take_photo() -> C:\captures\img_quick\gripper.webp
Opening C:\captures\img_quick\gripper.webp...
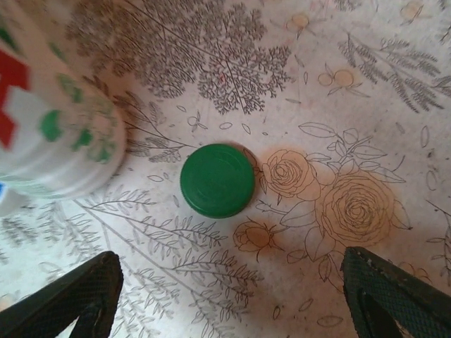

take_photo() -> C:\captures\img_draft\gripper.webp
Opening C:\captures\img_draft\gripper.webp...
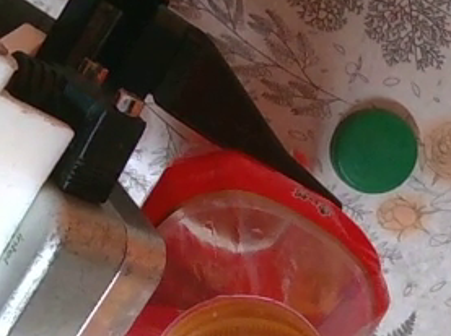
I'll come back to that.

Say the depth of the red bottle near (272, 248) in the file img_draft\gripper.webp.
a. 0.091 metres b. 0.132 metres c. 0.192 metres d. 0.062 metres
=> b.
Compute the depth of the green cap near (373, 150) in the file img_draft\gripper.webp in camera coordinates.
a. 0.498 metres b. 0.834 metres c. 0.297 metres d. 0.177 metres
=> c.
